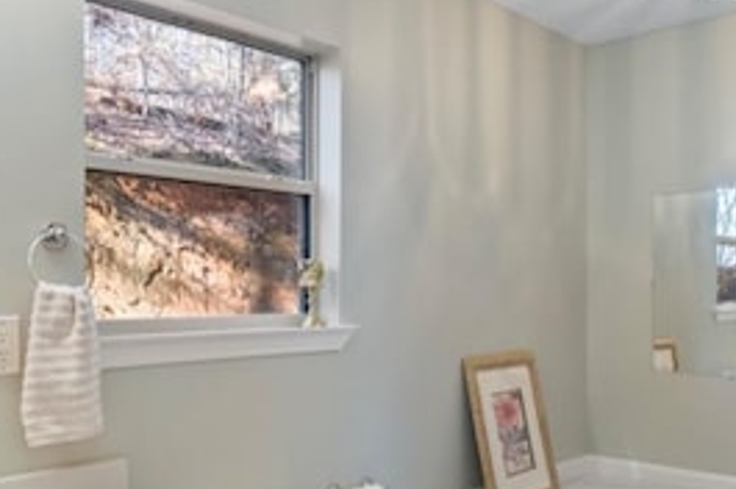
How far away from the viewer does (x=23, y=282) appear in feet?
5.31

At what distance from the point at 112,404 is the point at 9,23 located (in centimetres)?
89

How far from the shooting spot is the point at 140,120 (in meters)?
2.00

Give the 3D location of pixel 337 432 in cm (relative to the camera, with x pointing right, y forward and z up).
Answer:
(-10, 233, -59)

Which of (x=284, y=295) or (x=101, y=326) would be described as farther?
(x=284, y=295)

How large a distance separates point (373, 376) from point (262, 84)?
0.98 m

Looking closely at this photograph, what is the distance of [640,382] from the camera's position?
3.36 metres

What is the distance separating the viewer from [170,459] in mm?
1877

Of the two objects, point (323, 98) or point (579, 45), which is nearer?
point (323, 98)

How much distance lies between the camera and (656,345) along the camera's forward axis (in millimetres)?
3332

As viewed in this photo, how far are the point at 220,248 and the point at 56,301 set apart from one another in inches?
25.3

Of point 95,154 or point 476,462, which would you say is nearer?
point 95,154

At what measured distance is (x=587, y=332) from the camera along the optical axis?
352 cm

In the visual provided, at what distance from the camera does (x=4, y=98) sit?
161cm

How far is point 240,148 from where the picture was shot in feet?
7.39

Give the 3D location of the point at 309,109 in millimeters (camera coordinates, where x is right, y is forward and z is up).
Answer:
(-196, 2446, 415)

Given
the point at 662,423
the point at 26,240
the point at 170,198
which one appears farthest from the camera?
the point at 662,423

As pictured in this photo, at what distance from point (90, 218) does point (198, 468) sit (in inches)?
27.6

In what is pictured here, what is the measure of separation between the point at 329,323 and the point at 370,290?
0.21 m

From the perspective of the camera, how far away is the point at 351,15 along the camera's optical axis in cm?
245

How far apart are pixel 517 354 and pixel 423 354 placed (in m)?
0.56

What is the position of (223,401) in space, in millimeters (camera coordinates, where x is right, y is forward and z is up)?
(-398, 2021, -429)

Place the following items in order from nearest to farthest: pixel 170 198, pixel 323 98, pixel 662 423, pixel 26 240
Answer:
pixel 26 240 < pixel 170 198 < pixel 323 98 < pixel 662 423
